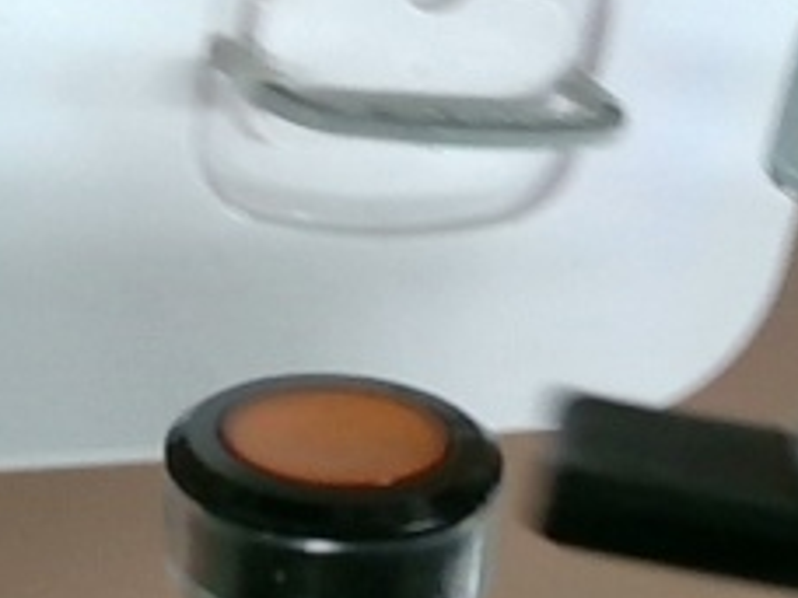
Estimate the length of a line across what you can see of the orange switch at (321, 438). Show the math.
True size ≈ 2.4 cm
Edge pixels: (225, 438), (449, 438)
Size in the image = 449 - 225 = 224 px
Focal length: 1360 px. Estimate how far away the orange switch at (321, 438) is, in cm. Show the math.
Depth = focal length × true size / size in the image = 1360 × 2.4 / 224 = 14.6 cm
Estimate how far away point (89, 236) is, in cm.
34.1
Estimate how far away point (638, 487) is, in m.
0.221
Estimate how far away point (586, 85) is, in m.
0.391
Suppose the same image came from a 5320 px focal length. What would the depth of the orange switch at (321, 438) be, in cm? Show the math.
Depth = focal length × true size / size in the image = 5320 × 2.4 / 224 = 57.0 cm
